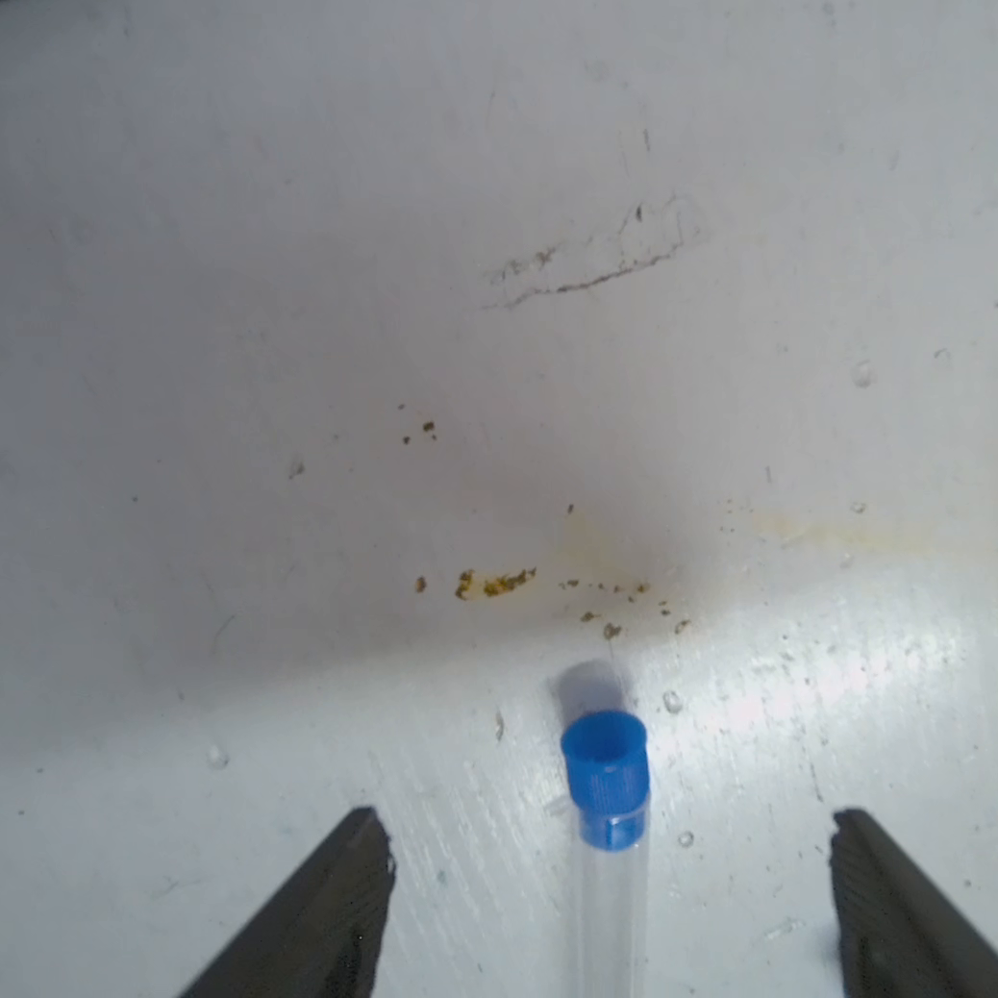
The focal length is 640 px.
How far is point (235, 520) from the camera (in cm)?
11.8
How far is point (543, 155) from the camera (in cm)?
11.2
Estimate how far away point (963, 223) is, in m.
0.12
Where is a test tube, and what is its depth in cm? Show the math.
Pixel: (603, 743)
Opposite edges: (574, 856), (646, 853)
Size in pixels = √((646 - 574)² + (856 - 853)²) = 72 px
Physical size ≈ 1.5 cm
Depth = focal length × physical size / size in pixels = 640 × 1.5 / 72 = 13.3 cm
